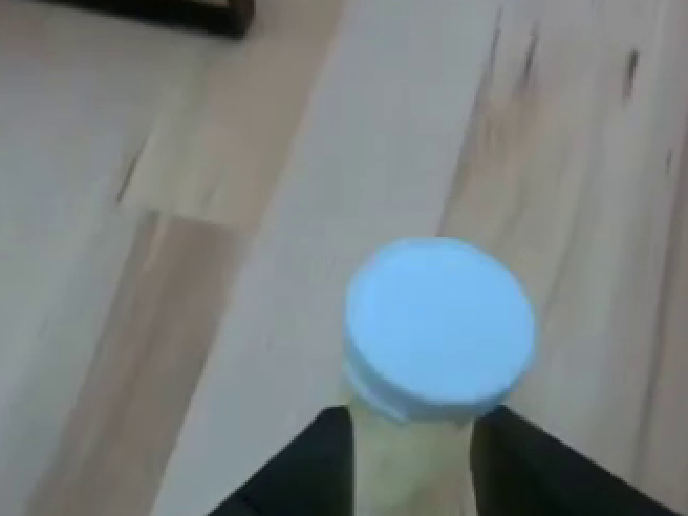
Q: Teleop here, how wide is the white cap so I can set the jaws? Answer in a sentence.
A: It's about 2.6 centimetres across.
Q: How far does the white cap lie from the point of view of this shot? Tell me briefly.
A: Maybe 9.6 centimetres.
